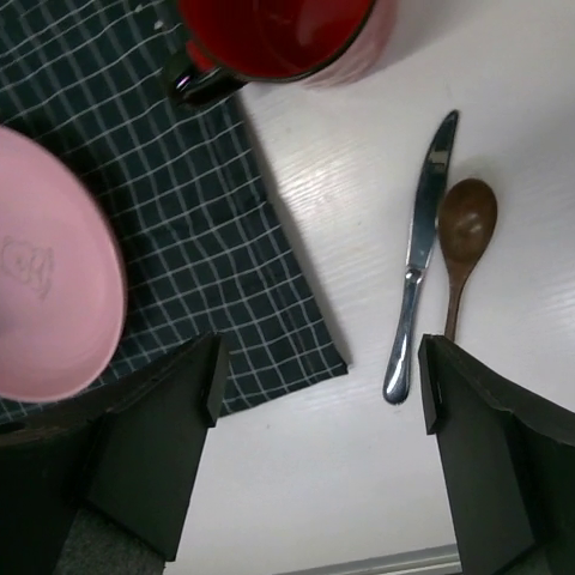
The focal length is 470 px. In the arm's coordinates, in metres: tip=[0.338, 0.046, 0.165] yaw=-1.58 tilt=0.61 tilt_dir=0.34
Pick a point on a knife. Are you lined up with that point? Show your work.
Knife: at (431, 186)
Going straight down, the gripper lands at: (389, 245)
Error right in the image ≈ 0.024 m
Error up in the image ≈ 0.036 m
Image right, in the arm's axes = (cos(yaw), sin(yaw)) = (cos(-1.58), sin(-1.58)) = (-0.009, -1.000)
Image up, in the arm's axes = (-sin(yaw), cos(yaw)) = (1.000, -0.009)
Move = error right × image right + error up × image up = 0.024 × (-0.009, -1.000) + 0.036 × (1.000, -0.009) = (0.036, -0.024) m
New position = tip + move = (0.338, 0.046) + (0.036, -0.024) = (0.374, 0.022) m
Length of the move = √(0.036² + (-0.024)²) = 0.043 m
Lined up (within 0.02 m)? 0.043 ≥ 0.02, so no
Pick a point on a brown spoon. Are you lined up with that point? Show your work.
Brown spoon: at (468, 206)
Going straight down, the gripper lands at: (389, 245)
Error right in the image ≈ 0.045 m
Error up in the image ≈ 0.027 m
Image right, in the arm's axes = (cos(yaw), sin(yaw)) = (cos(-1.58), sin(-1.58)) = (-0.009, -1.000)
Image up, in the arm's axes = (-sin(yaw), cos(yaw)) = (1.000, -0.009)
Move = error right × image right + error up × image up = 0.045 × (-0.009, -1.000) + 0.027 × (1.000, -0.009) = (0.027, -0.045) m
New position = tip + move = (0.338, 0.046) + (0.027, -0.045) = (0.365, 0.001) m
Length of the move = √(0.027² + (-0.045)²) = 0.052 m
Lined up (within 0.02 m)? 0.052 ≥ 0.02, so no
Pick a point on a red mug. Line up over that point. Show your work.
Red mug: at (322, 42)
Going straight down, the gripper lands at: (389, 245)
Error right in the image ≈ -0.039 m
Error up in the image ≈ 0.113 m
Image right, in the arm's axes = (cos(yaw), sin(yaw)) = (cos(-1.58), sin(-1.58)) = (-0.009, -1.000)
Image up, in the arm's axes = (-sin(yaw), cos(yaw)) = (1.000, -0.009)
Move = error right × image right + error up × image up = -0.039 × (-0.009, -1.000) + 0.113 × (1.000, -0.009) = (0.113, 0.038) m
New position = tip + move = (0.338, 0.046) + (0.113, 0.038) = (0.451, 0.084) m
Length of the move = √(0.113² + 0.038²) = 0.119 m
Lined up already (within 0.02 m)? 0.119 ≥ 0.02, so no
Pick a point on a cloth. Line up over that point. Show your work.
Cloth: at (59, 71)
Going straight down, the gripper lands at: (389, 245)
Error right in the image ≈ -0.208 m
Error up in the image ≈ 0.103 m
Image right, in the arm's axes = (cos(yaw), sin(yaw)) = (cos(-1.58), sin(-1.58)) = (-0.009, -1.000)
Image up, in the arm's axes = (-sin(yaw), cos(yaw)) = (1.000, -0.009)
Move = error right × image right + error up × image up = -0.208 × (-0.009, -1.000) + 0.103 × (1.000, -0.009) = (0.105, 0.207) m
New position = tip + move = (0.338, 0.046) + (0.105, 0.207) = (0.443, 0.253) m
Length of the move = √(0.105² + 0.207²) = 0.232 m
Lined up already (within 0.02 m)? 0.232 ≥ 0.02, so no
